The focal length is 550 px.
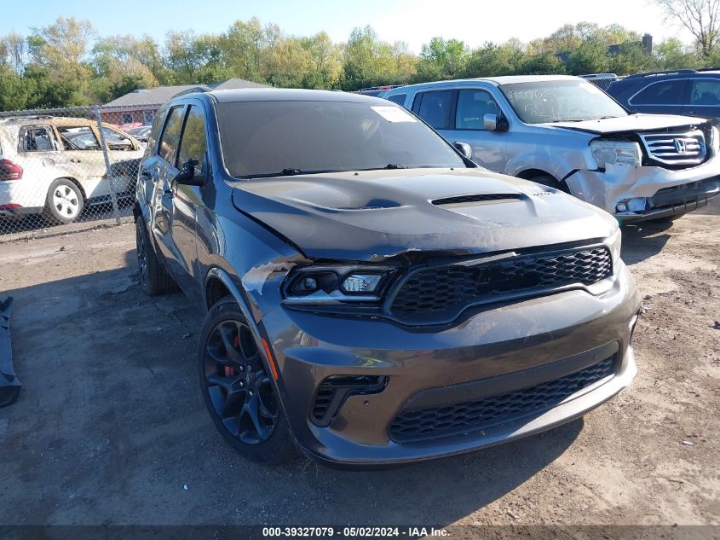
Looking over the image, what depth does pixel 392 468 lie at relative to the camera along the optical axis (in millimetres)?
2146

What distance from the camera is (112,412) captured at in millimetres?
3365

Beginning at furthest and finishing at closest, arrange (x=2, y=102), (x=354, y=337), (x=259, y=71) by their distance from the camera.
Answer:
(x=259, y=71) > (x=2, y=102) > (x=354, y=337)

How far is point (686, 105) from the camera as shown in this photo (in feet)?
30.3

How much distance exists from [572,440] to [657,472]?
1.32 feet

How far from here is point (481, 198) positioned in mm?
2717

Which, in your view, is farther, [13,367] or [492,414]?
[13,367]

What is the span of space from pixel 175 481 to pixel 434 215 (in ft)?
5.89

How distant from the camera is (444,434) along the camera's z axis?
220cm

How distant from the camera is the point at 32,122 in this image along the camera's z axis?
8953 millimetres

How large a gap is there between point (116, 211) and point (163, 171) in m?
5.59

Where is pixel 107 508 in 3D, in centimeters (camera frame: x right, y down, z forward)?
(-116, 109, 252)

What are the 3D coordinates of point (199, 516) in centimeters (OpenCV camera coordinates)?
(-71, 110, 245)

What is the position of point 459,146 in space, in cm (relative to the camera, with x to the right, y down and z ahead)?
(75, -93, 413)

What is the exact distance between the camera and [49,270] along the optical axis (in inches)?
266

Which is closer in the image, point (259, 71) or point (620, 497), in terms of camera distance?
point (620, 497)

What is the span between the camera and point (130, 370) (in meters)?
3.91

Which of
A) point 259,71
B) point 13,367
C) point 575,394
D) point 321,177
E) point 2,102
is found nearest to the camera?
point 575,394

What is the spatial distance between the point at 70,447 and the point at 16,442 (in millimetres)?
346

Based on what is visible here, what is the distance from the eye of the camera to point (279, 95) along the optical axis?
12.8 feet

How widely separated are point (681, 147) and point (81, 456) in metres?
6.01

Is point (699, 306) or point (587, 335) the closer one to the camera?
point (587, 335)

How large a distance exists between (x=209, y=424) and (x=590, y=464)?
2051 mm
